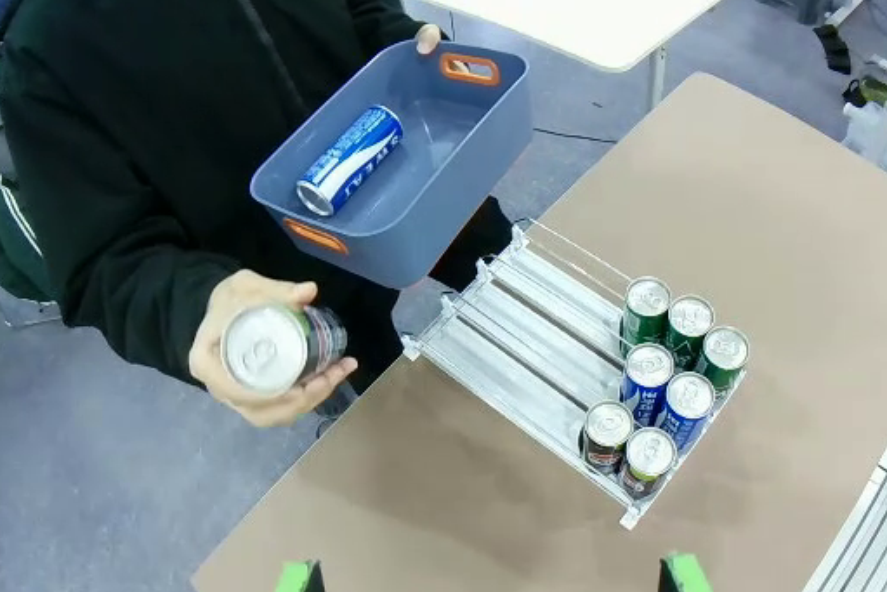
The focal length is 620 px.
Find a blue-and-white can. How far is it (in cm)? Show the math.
Location: (689, 396)
Edge pixels: (664, 402), (706, 420)
Span in the image = √((706 − 664)² + (420 − 402)²) = 46 px
True span ≈ 4.8 cm
Depth = focal length × true span / span in the image = 620 × 4.8 / 46 = 64.7 cm
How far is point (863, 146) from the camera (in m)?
1.984
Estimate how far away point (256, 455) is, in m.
1.778
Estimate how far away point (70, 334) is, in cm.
206.7
